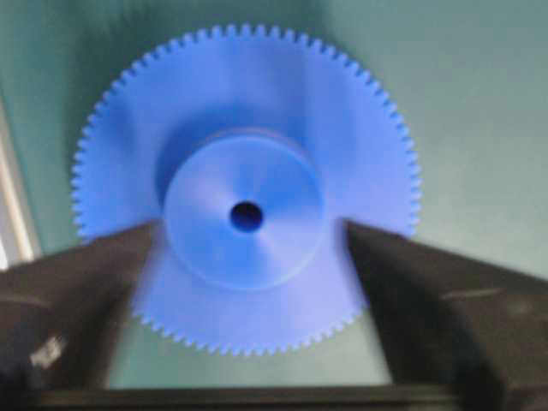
Query: How wide is the large gear at x=282, y=111 where the fingers would close on it in cm?
Result: 9.9 centimeters
Query: Depth to the large gear at x=282, y=111, please. [cm]
Result: 18.7 centimeters
